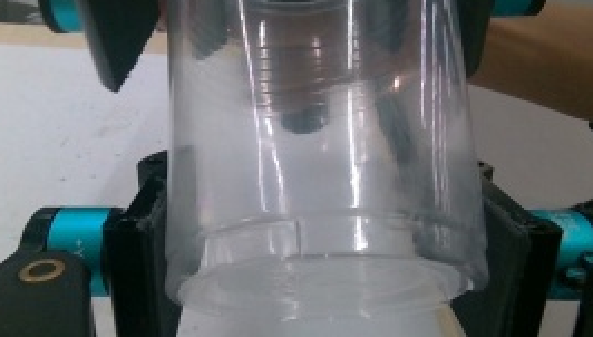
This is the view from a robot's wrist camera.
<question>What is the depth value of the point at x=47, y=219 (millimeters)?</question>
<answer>82</answer>
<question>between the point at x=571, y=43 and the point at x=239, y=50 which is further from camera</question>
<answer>point at x=571, y=43</answer>
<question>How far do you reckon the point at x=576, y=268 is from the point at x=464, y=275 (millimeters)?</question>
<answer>20</answer>
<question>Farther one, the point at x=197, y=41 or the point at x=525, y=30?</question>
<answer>point at x=525, y=30</answer>
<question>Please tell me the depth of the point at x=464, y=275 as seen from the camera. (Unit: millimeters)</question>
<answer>80</answer>
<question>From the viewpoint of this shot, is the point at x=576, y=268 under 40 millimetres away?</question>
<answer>no</answer>
